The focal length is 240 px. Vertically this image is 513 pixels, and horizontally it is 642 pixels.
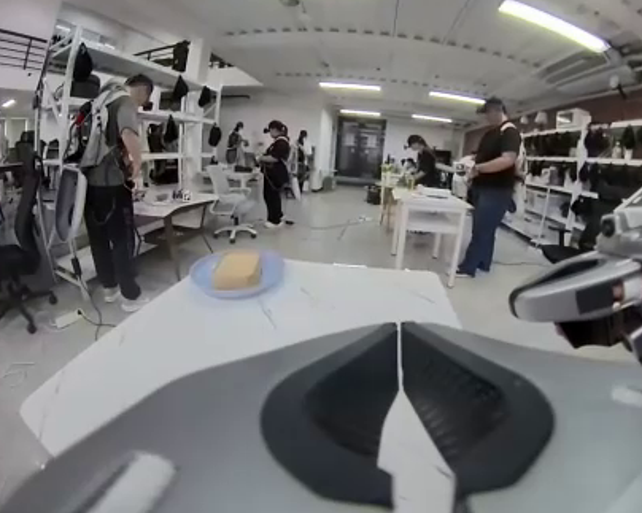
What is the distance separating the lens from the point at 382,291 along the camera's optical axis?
0.618 meters

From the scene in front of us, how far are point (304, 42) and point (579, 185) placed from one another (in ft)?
14.637

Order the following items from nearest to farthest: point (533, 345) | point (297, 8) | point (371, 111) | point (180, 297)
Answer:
point (180, 297) → point (533, 345) → point (297, 8) → point (371, 111)

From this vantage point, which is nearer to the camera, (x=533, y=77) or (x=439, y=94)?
(x=533, y=77)

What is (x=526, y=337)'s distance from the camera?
1277 millimetres

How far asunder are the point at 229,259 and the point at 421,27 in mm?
3412

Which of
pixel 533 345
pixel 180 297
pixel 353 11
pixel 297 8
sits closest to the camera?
pixel 180 297

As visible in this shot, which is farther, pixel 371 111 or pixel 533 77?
pixel 371 111

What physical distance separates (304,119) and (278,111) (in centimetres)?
64.3

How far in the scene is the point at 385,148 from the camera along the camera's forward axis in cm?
461.5

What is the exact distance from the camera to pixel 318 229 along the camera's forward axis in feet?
11.698

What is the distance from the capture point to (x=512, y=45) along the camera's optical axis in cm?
163.3

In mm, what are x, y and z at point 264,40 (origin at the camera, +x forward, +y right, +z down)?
(2812, -1083, -3158)

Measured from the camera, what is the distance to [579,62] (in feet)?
3.693

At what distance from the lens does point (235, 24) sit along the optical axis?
247.7 centimetres

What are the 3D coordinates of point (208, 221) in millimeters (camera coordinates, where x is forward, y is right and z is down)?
(3549, -1670, -466)

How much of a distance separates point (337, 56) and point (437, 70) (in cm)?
183.8

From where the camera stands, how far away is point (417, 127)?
4.254 metres

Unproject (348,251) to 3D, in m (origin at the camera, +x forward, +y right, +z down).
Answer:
(2.805, 0.318, -0.051)

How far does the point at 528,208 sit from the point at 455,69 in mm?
2746

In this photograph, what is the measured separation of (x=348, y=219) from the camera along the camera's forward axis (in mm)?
4024

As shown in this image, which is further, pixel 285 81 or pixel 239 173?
pixel 285 81

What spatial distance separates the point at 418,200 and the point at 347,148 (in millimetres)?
3578
